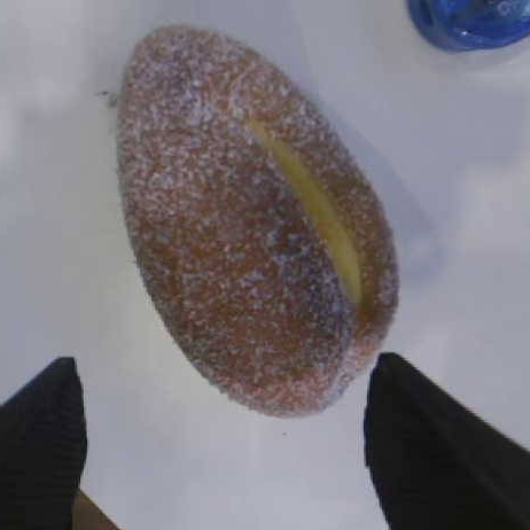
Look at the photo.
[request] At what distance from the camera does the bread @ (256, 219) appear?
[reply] Its depth is about 124 millimetres.
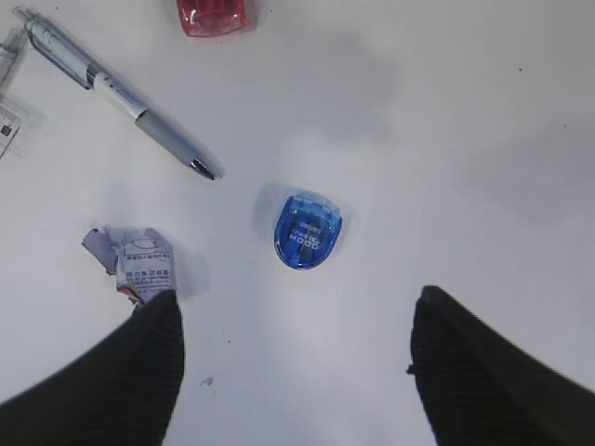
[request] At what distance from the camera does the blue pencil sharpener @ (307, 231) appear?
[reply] Its depth is about 267 millimetres.
